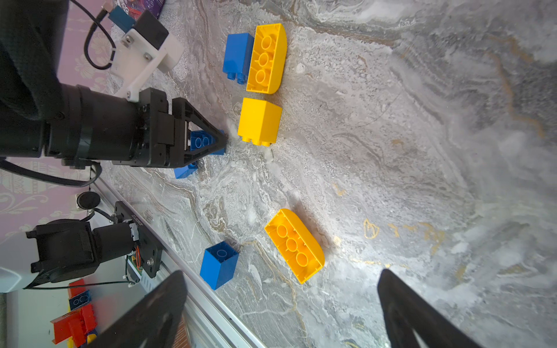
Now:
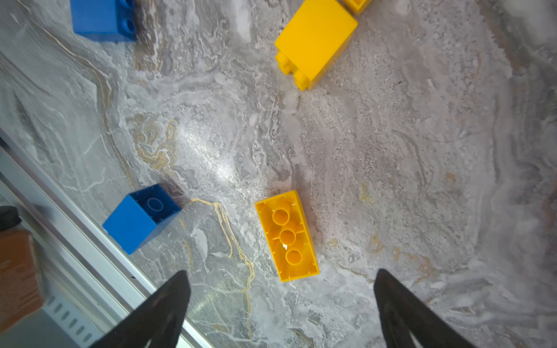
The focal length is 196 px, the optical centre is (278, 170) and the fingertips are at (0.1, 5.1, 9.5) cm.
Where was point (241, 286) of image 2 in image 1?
[291, 305]
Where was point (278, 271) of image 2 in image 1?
[296, 275]
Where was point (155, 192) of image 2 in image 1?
[222, 246]
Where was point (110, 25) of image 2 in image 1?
[186, 167]
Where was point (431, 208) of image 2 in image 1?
[398, 175]
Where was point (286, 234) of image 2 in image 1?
[290, 243]
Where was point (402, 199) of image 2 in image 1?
[369, 179]
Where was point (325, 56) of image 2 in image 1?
[259, 125]
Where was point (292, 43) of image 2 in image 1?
[244, 129]
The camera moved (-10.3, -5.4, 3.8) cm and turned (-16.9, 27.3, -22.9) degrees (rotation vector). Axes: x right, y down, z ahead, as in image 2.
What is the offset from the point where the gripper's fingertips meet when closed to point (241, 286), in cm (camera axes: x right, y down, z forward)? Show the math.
Match in image 1: (291, 305)
Lens distortion: small
Corrected for the turn = (291, 305) rotated by (16.9, -27.3, 22.9) degrees = (155, 221)
Shift in x = 155 - 241 = -86 px
Pixels from centre = 155 - 278 = -123 px
Depth = (focal length * move right - pixels from centre * move ahead) / shift = (196 * (-10.3) - (-123) * 3.8) / (-86) = (-2018.8 - (-467.4)) / (-86) = -1551.4 / (-86) = 18.0 cm
Right of the camera: about -3.4 cm
Down from the camera: about 10.0 cm
From the fingertips = (right, down, depth) - fingertips = (-3.4, 10.0, 18.0) - (0.1, 5.1, 9.5) = (-3.5, 4.9, 8.5) cm
If I closed now, would that point be between the fingertips? no
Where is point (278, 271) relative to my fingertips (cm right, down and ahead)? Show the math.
Match in image 1: (296, 275)
Lens distortion: small
Corrected for the turn = (296, 275) rotated by (16.9, -27.3, 22.9) degrees = (171, 197)
Shift in x = 171 - 278 = -107 px
Pixels from centre = 171 - 278 = -107 px
Depth = (focal length * move right - pixels from centre * move ahead) / shift = (196 * (-10.3) - (-107) * 3.8) / (-107) = (-2018.8 - (-406.6)) / (-107) = -1612.2 / (-107) = 15.1 cm
Right of the camera: about 0.0 cm
Down from the camera: about 7.2 cm
From the fingertips = (right, down, depth) - fingertips = (0.0, 7.2, 15.1) - (0.1, 5.1, 9.5) = (-0.1, 2.1, 5.6) cm
If I closed now, would that point be between the fingertips? no
